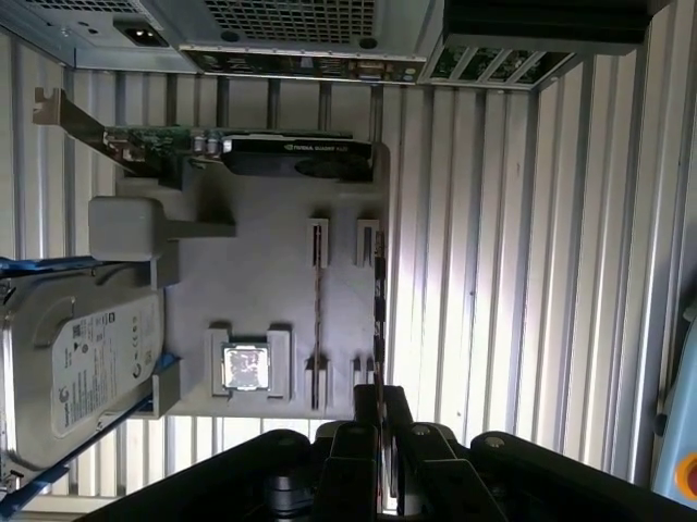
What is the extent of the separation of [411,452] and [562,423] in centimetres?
29.9

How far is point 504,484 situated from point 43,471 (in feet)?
0.72

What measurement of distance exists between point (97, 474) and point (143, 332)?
155 mm

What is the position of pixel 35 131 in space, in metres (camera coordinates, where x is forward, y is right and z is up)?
(0.328, -0.242, 0.104)

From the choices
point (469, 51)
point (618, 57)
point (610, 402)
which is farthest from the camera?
point (610, 402)

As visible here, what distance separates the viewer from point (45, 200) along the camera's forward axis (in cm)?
33.2

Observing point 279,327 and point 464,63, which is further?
point 279,327

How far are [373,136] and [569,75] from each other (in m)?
0.15

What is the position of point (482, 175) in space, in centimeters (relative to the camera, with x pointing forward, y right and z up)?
(32.8, 10.2, 6.9)

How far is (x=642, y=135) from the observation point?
327 mm

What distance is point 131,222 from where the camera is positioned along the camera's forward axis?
190mm

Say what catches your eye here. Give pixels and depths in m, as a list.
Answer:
- ribbed silver metal bench [459, 273]: 0.335 m

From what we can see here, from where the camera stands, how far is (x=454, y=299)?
0.34 m

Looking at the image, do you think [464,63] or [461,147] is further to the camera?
[461,147]

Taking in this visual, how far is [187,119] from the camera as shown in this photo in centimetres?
32.6

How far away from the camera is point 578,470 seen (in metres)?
0.10

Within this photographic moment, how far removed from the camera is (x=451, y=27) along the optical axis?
0.19m

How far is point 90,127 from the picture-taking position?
0.23 metres
